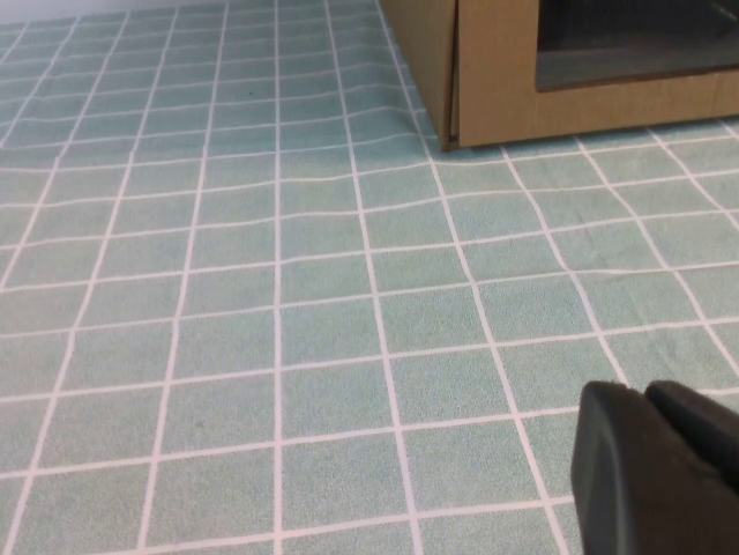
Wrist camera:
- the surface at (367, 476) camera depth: 10 in.
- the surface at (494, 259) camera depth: 14 in.
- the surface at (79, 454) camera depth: 11 in.
